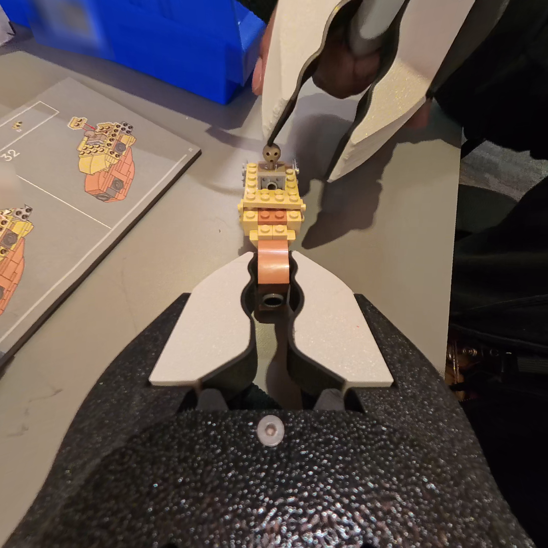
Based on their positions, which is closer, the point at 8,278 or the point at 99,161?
the point at 8,278

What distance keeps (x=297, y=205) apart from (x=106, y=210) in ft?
0.433

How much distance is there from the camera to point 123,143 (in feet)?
0.588

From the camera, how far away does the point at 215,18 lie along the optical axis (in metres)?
0.153

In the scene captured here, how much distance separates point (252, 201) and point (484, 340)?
0.618 feet

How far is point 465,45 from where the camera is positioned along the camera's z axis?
105 millimetres

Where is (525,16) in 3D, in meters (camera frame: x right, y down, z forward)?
(0.190, -0.194, 0.173)

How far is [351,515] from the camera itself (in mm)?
39

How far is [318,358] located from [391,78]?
0.424ft

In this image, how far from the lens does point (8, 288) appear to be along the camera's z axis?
5.18 inches

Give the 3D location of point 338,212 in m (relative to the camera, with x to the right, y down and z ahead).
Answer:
(0.055, -0.052, 0.196)

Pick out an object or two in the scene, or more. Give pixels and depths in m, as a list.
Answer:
- blue bin [166, 44]: 0.179 m
- open instruction booklet [89, 192]: 0.161 m

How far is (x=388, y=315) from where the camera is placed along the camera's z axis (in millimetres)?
172

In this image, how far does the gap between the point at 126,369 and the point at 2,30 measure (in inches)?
12.35

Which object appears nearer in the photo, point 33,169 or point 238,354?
point 238,354

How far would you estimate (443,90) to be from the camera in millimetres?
238

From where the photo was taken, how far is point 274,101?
0.111m

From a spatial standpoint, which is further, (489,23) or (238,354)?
(489,23)
